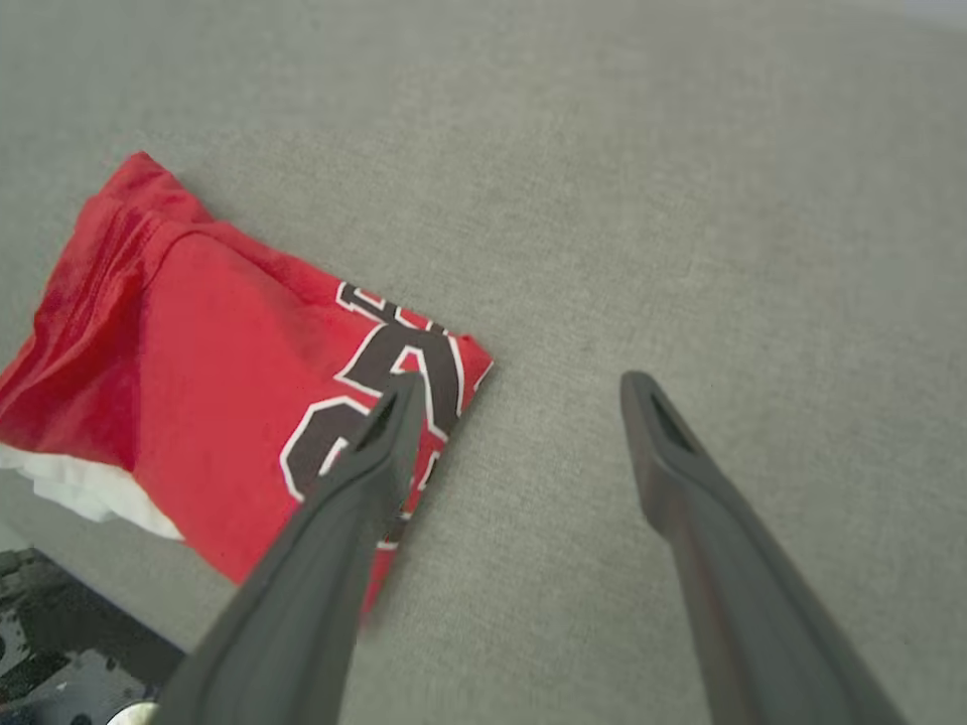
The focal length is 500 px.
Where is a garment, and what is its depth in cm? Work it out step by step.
Location: (201, 369)
Opposite edges: (165, 515), (306, 263)
Span in the image = sqrt((306 - 165)**2 + (515 - 263)**2) = 289 px
Real span ~ 13.1 cm
Depth = focal length * real span / span in the image = 500 * 13.1 / 289 = 22.7 cm
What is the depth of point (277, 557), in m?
0.07
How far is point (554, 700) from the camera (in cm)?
20.1
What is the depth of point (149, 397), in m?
0.22
